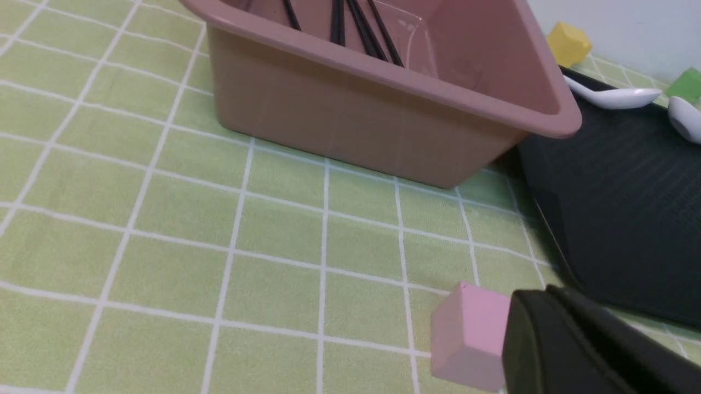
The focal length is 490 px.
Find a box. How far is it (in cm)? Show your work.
Location: (356, 104)
Edge pixels: (213, 94), (571, 94)
Apparent size = 571 − 213 = 358 px
Real size ≈ 20.8 cm
Depth = focal length × real size / apparent size = 490 × 20.8 / 358 = 28.5 cm
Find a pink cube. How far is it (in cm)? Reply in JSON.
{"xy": [473, 336], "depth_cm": 22.6}
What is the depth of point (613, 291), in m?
0.32
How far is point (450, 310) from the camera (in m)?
0.25
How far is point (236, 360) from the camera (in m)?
0.21
